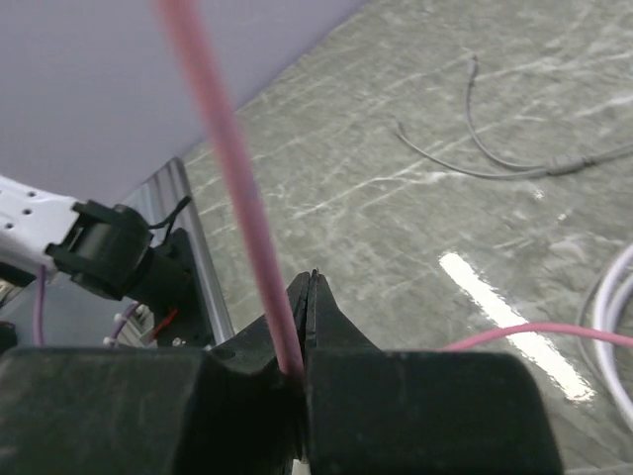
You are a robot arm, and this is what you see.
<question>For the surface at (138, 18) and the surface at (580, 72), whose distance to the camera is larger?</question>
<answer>the surface at (138, 18)</answer>
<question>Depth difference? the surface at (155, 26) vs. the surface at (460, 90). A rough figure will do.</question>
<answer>about 13 cm</answer>
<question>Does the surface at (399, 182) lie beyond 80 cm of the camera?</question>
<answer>no</answer>
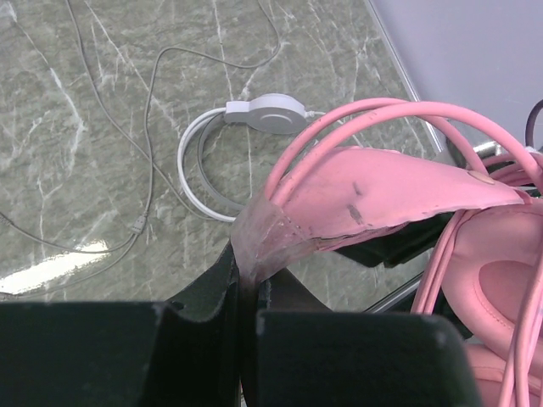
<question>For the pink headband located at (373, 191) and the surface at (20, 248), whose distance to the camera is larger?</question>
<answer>the surface at (20, 248)</answer>
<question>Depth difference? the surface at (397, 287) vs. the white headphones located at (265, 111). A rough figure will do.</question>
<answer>about 11 cm</answer>
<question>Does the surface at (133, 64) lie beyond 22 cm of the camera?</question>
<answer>yes</answer>
